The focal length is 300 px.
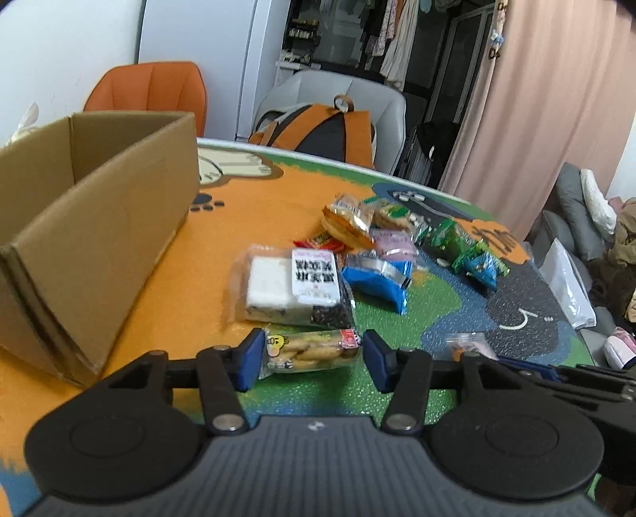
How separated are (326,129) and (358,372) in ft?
2.27

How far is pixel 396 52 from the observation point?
73.23 inches

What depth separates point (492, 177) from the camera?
1.41m

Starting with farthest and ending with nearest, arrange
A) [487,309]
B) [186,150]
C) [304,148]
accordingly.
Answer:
1. [304,148]
2. [487,309]
3. [186,150]

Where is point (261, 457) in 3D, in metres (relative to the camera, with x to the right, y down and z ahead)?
(-0.011, 0.038, 0.049)

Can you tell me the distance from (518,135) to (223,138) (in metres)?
1.50

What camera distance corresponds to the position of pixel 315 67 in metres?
2.54

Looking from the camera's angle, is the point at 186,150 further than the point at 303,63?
No

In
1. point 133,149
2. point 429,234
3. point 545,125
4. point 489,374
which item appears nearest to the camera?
point 489,374

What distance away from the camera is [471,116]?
4.087 ft

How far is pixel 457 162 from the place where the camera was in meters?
1.39

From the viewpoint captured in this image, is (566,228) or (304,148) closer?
(304,148)

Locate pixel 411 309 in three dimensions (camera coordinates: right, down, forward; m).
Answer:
(0.076, 0.035, 0.226)

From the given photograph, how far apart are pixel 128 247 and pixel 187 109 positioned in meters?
0.93

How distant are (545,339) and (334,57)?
127.01 inches

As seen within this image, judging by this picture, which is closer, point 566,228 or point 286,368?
point 286,368

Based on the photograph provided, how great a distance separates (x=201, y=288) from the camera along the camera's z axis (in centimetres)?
19.9

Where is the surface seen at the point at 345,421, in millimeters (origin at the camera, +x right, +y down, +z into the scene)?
(7, 35, 61)

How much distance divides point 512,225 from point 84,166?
2.05m

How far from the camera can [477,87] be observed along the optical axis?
1154 millimetres

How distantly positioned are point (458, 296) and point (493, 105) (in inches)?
58.22

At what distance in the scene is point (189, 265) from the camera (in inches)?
8.46

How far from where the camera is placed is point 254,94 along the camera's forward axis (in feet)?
3.06
